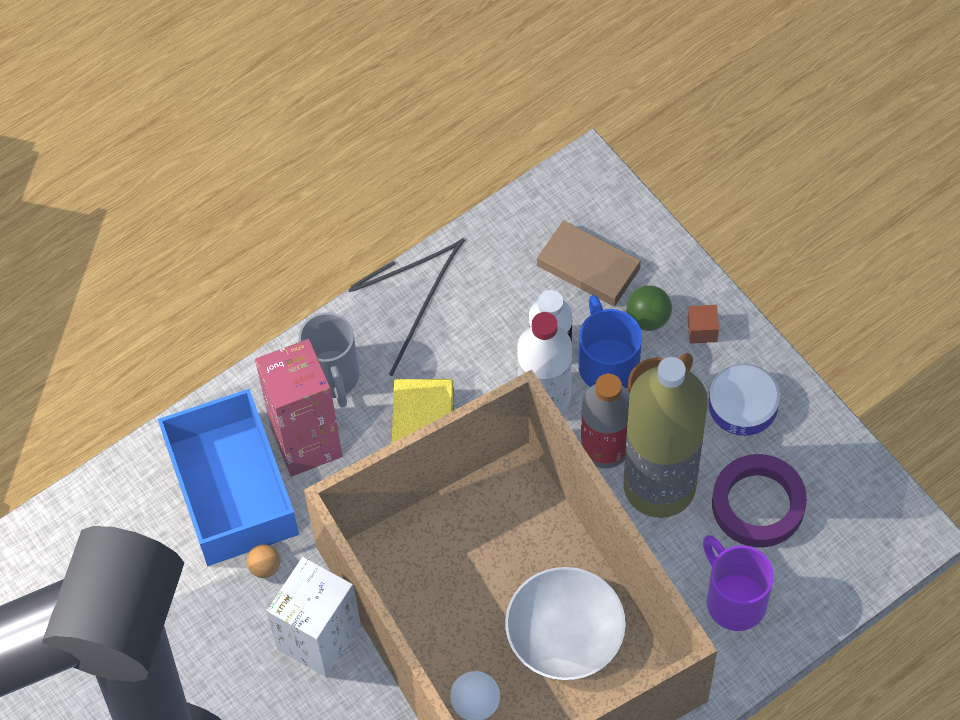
From where the picture was taken, the bin at <228, 477> is about 3.00 m away.
The point at <593, 317> and the point at <880, 133> sit about 1.27 m from each other.
By my estimate, the point at <375, 11> is 4.25 m from the camera.
The depth of the bottle at <548, 357> is 2.89 m.
The depth at the box at <299, 407> is 2.85 m.
Taking depth into account, the bottle at <548, 357> and the box at <299, 407> are 0.30 m apart.
From the viewpoint of this photo, the point at <480, 714> is 2.82 m away.
